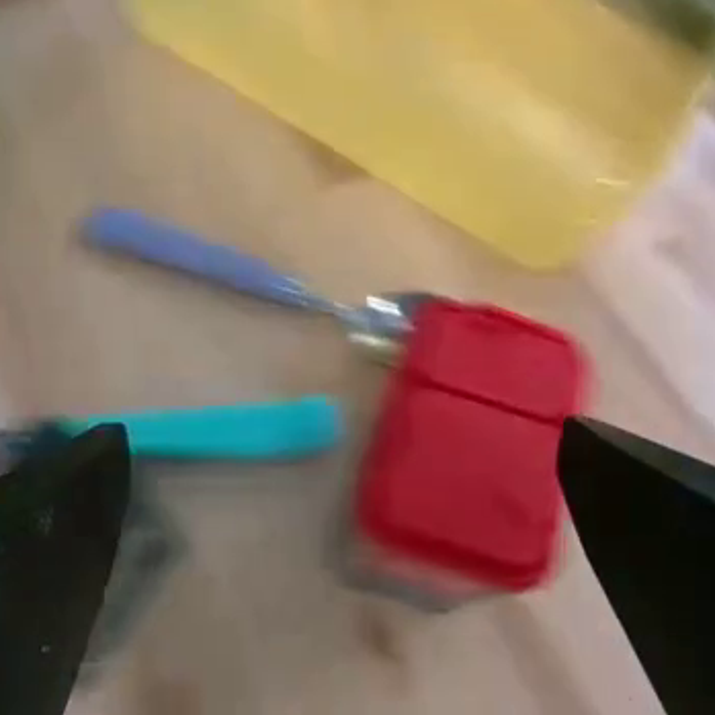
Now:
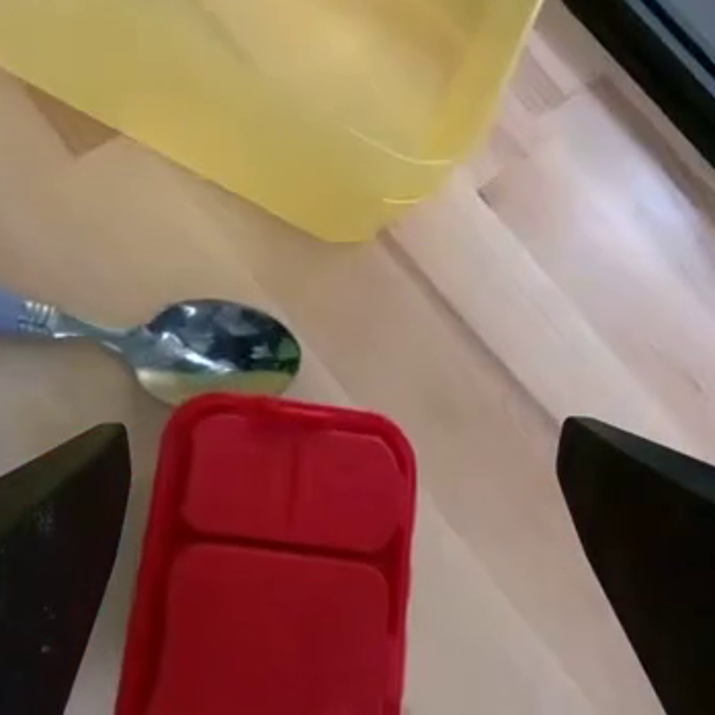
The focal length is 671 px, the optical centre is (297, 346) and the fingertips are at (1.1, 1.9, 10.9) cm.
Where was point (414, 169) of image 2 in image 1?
[597, 193]
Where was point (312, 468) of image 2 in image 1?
[513, 358]
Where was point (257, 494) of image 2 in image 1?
[475, 366]
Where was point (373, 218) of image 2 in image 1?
[566, 244]
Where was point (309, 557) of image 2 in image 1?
[510, 411]
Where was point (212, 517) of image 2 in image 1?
[442, 375]
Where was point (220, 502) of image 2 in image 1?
[449, 367]
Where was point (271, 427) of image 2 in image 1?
[488, 327]
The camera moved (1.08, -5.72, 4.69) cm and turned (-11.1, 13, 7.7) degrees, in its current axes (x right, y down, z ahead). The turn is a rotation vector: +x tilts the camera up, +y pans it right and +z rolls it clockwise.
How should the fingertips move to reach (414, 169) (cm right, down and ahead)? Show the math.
Same point in image 1: (597, 193)
Lens distortion: small
With the camera's turn undone = (597, 193) rotated by (11.1, -13, -7.7) degrees = (411, 34)
Disparity in y = 34 − 169 = -135 px
Pixels from centre = 34 − 346 = -312 px
Depth = (focal length × move down − pixels from centre × move ahead) ÷ disparity = (671 × (-5.72) − (-312) × 4.69) ÷ (-135) = (-3838.12 − (-1463.28)) ÷ (-135) = -2374.84 ÷ (-135) = 17.6 cm
Right of the camera = (x − centre x) × depth ÷ focal length = (414 − 297) × 17.6 ÷ 671 = 3.1 cm
Down from the camera = (y − centre y) × depth ÷ focal length = (169 − 346) × 17.6 ÷ 671 = -4.6 cm
From the fingertips = (right, down, depth) − fingertips = (3.1, -4.6, 17.6) − (1.1, 1.9, 10.9) = (2.0, -6.5, 6.7) cm
Between the fingers? no
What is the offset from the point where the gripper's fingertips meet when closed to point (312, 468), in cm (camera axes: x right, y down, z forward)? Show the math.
Same point in image 1: (513, 358)
Lens distortion: small
With the camera's turn undone = (513, 358) rotated by (11.1, -13, -7.7) degrees = (347, 211)
Disparity in y = 211 − 468 = -257 px
Pixels from centre = 211 − 346 = -135 px
Depth = (focal length × move down − pixels from centre × move ahead) ÷ disparity = (671 × (-5.72) − (-135) × 4.69) ÷ (-257) = (-3838.12 − (-633.15)) ÷ (-257) = -3204.97 ÷ (-257) = 12.5 cm
Right of the camera = (x − centre x) × depth ÷ focal length = (312 − 297) × 12.5 ÷ 671 = 0.3 cm
Down from the camera = (y − centre y) × depth ÷ focal length = (468 − 346) × 12.5 ÷ 671 = 2.3 cm
From the fingertips = (right, down, depth) − fingertips = (0.3, 2.3, 12.5) − (1.1, 1.9, 10.9) = (-0.8, 0.4, 1.6) cm
Between the fingers? maybe
